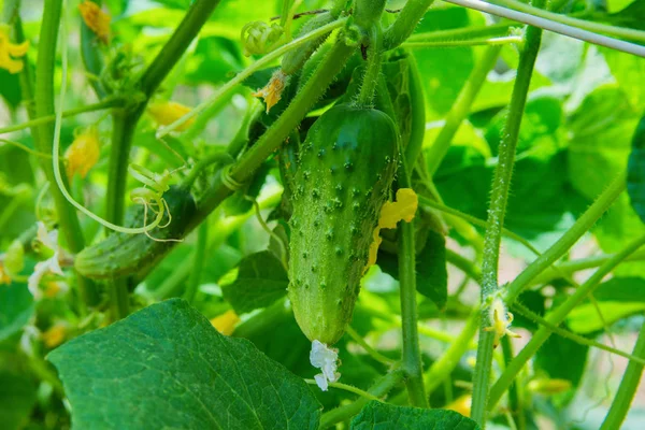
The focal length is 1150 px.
Prompt: Give me the depth of the yellow flower at (x=392, y=218).
Response: 0.467 m

Prompt: Which is at a greater distance from the camera, pixel (x=5, y=182) or the young fruit at (x=337, y=214)?
Response: pixel (x=5, y=182)

Prompt: More than 0.97 m between the camera and the green stem at (x=497, y=219)?
Response: no

Prompt: Which one is more distant from the lens: the wilted flower at (x=47, y=263) or pixel (x=556, y=169)?
Response: pixel (x=556, y=169)

Prompt: Is the vine stem at (x=409, y=305) farther from the camera than pixel (x=513, y=214)?
Response: no

Prompt: Is pixel (x=271, y=38) more than 0.3 m from where the picture was taken?
Response: yes

Prompt: Please determine how far apart the vine stem at (x=409, y=305) and the young fruit at (x=337, y=214) are.
Response: 0.060 m

